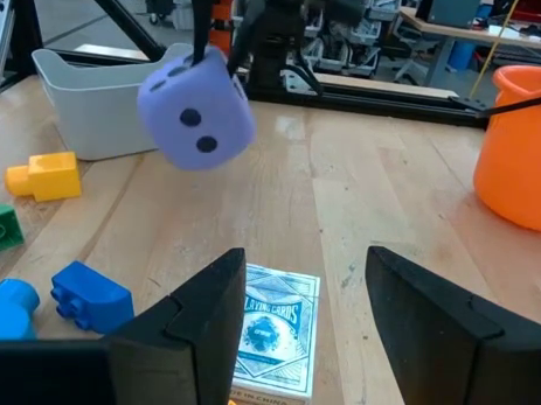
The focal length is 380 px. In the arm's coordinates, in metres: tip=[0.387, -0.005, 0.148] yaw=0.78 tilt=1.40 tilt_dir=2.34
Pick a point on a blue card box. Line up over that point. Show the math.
Blue card box: pixel (272, 323)
Where the gripper would land: below the picture
Offset right in the picture ≈ 0.005 m
Offset up in the picture ≈ 0.081 m
Picture right, in the arm's axes = (cos(yaw), sin(yaw)) = (cos(0.78), sin(0.78)) = (0.711, 0.703)
Picture up, in the arm's axes = (-sin(yaw), cos(yaw)) = (-0.703, 0.711)
Move = offset right × picture right + offset up × picture up = 0.005 × (0.711, 0.703) + 0.081 × (-0.703, 0.711) = (-0.053, 0.061) m
Target = tip + move = (0.387, -0.005) + (-0.053, 0.061) = (0.334, 0.056) m
Distance to move = √((-0.053)² + 0.061²) = 0.081 m
Lined up to begin with (within 0.02 m)? 0.081 ≥ 0.02, so no
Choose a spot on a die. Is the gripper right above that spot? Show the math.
Die: pixel (194, 113)
Where the gripper would land: below the picture
Offset right in the picture ≈ -0.071 m
Offset up in the picture ≈ 0.223 m
Picture right, in the arm's axes = (cos(yaw), sin(yaw)) = (cos(0.78), sin(0.78)) = (0.711, 0.703)
Picture up, in the arm's axes = (-sin(yaw), cos(yaw)) = (-0.703, 0.711)
Move = offset right × picture right + offset up × picture up = -0.071 × (0.711, 0.703) + 0.223 × (-0.703, 0.711) = (-0.207, 0.109) m
Target = tip + move = (0.387, -0.005) + (-0.207, 0.109) = (0.180, 0.104) m
Distance to move = √((-0.207)² + 0.109²) = 0.234 m
Lined up (within 0.02 m)? 0.234 ≥ 0.02, so no
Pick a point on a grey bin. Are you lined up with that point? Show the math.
Grey bin: pixel (98, 90)
Where the gripper would land: below the picture
Offset right in the picture ≈ -0.169 m
Offset up in the picture ≈ 0.270 m
Picture right, in the arm's axes = (cos(yaw), sin(yaw)) = (cos(0.78), sin(0.78)) = (0.711, 0.703)
Picture up, in the arm's axes = (-sin(yaw), cos(yaw)) = (-0.703, 0.711)
Move = offset right × picture right + offset up × picture up = -0.169 × (0.711, 0.703) + 0.270 × (-0.703, 0.711) = (-0.310, 0.073) m
Target = tip + move = (0.387, -0.005) + (-0.310, 0.073) = (0.077, 0.068) m
Distance to move = √((-0.310)² + 0.073²) = 0.318 m
Lined up (within 0.02 m)? 0.318 ≥ 0.02, so no
